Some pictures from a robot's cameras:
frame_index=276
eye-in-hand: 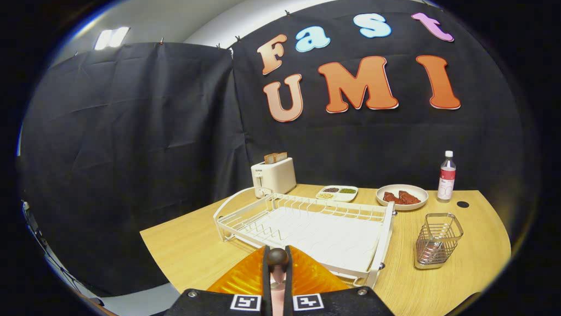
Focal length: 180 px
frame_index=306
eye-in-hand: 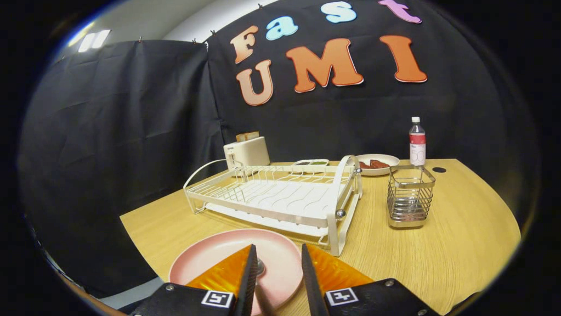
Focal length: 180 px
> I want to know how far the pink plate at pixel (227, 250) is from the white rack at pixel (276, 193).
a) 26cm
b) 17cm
a) 26cm
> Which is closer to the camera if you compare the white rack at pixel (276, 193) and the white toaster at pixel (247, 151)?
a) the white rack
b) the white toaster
a) the white rack
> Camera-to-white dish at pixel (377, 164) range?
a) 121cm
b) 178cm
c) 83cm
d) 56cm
d) 56cm
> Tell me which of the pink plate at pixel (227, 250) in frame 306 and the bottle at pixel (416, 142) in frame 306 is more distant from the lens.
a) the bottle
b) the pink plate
a) the bottle
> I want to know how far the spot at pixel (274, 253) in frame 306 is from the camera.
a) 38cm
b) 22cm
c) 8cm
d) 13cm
b) 22cm
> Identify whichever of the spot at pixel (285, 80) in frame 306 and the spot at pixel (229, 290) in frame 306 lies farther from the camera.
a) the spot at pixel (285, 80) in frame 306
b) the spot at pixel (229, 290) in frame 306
a) the spot at pixel (285, 80) in frame 306
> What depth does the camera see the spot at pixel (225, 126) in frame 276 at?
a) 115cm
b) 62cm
a) 115cm
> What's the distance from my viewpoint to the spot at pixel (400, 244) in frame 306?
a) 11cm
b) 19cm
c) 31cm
b) 19cm
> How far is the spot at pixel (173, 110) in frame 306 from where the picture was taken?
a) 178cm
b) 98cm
b) 98cm
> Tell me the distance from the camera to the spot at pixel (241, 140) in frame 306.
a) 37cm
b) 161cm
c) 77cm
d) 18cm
c) 77cm
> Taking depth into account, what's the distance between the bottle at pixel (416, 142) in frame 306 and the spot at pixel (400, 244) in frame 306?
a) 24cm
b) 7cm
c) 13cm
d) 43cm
d) 43cm
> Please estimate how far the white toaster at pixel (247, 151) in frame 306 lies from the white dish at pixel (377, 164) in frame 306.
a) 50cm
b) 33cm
a) 50cm
